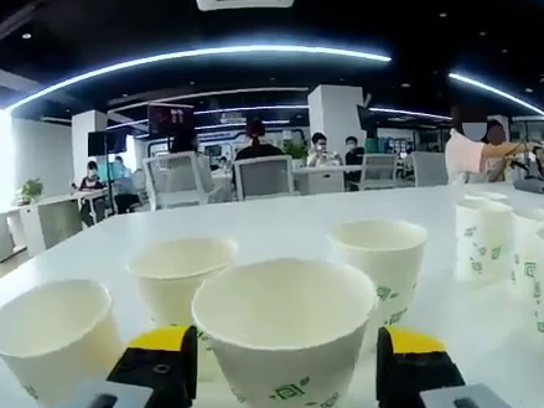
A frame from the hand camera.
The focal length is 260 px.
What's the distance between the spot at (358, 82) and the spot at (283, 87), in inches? roughly 64.6 in
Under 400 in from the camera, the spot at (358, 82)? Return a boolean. true
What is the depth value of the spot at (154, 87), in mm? roughly 4614 mm
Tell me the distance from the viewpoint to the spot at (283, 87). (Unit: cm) roughly 534.6 cm
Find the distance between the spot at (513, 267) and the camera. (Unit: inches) roughly 6.8 in
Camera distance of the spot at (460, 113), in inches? roughly 45.6 in
